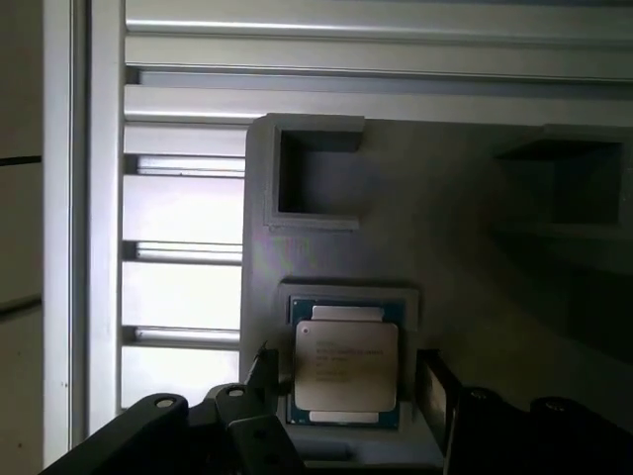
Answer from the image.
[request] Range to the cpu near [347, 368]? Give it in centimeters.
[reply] approx. 15.9 centimeters
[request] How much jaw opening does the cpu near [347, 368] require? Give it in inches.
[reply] approx. 1.7 inches
